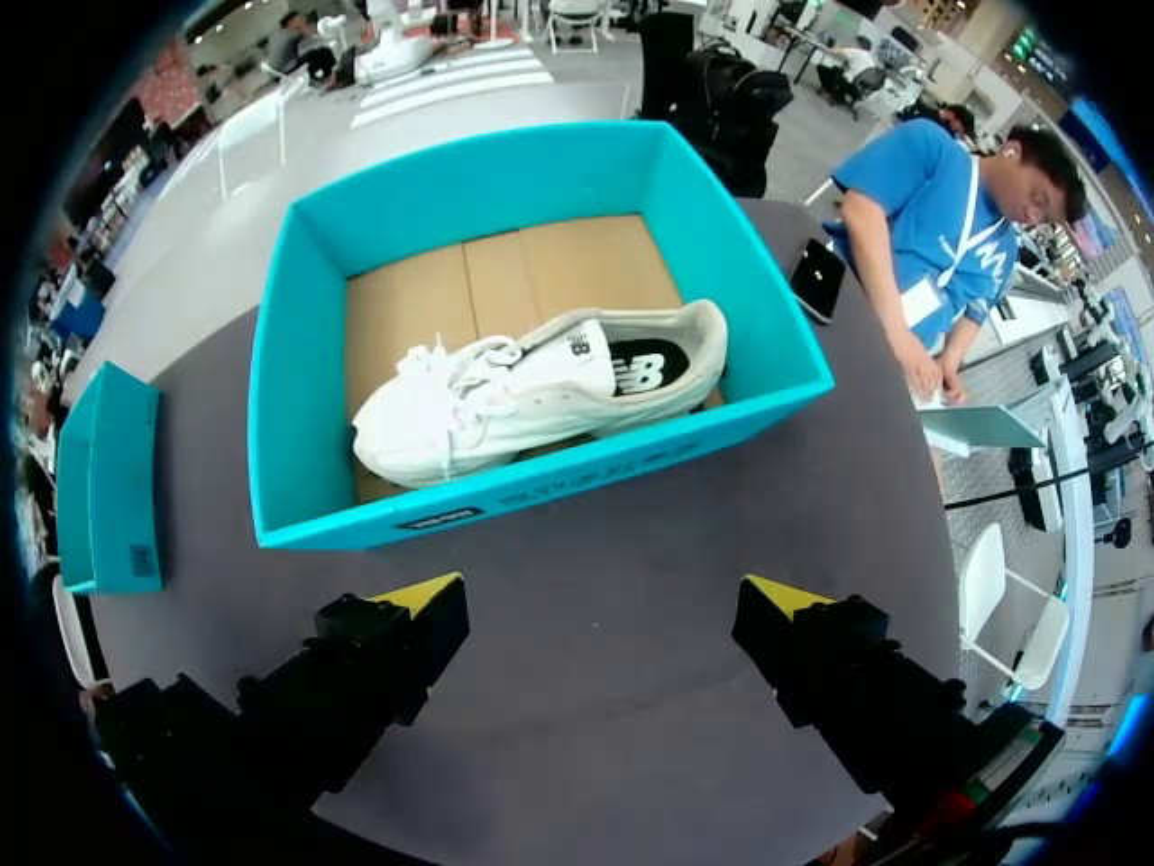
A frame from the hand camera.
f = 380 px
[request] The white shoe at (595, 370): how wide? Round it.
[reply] 7 cm wide.
